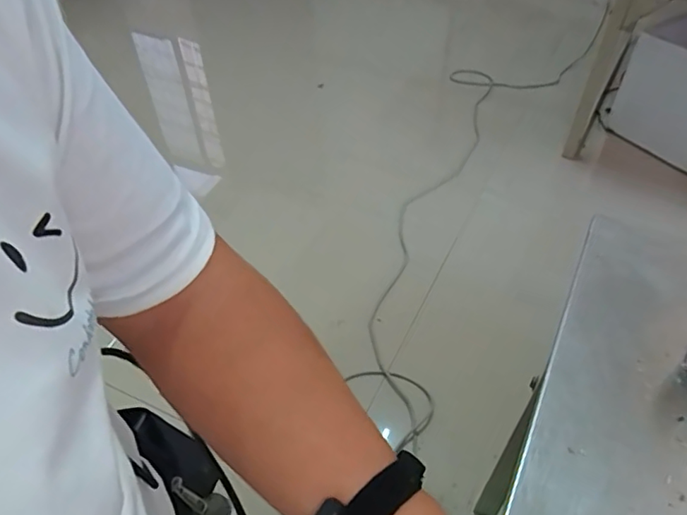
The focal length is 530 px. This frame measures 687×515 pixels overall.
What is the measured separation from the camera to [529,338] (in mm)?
1566

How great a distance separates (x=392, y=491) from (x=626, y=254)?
1.115 feet

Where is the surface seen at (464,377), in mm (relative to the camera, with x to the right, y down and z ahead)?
(392, 389, 1699)

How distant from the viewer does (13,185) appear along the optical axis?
20.6cm

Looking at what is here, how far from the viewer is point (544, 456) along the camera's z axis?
0.370 m

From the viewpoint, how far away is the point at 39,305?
20.6 cm

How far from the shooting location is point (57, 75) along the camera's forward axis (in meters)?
0.241

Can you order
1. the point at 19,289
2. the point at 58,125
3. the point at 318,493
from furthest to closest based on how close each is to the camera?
the point at 318,493 → the point at 58,125 → the point at 19,289

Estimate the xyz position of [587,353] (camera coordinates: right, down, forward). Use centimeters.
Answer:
(19.7, 7.7, 42.1)

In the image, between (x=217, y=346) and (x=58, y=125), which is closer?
(x=58, y=125)

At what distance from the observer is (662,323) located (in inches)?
17.44

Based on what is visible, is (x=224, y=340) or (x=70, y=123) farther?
(x=224, y=340)

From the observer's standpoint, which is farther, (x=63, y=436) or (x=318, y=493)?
(x=318, y=493)

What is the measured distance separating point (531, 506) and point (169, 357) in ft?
0.833

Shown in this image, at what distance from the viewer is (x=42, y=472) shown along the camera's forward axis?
19.9cm

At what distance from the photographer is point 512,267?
63.01 inches

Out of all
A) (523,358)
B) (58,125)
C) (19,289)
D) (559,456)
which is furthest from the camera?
(523,358)

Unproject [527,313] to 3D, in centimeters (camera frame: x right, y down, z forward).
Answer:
(54.9, 16.8, 156.6)

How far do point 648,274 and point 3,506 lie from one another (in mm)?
498

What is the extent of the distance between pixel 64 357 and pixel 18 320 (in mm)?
25

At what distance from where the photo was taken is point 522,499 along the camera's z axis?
35.1 cm

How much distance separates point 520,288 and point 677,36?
98.1 cm
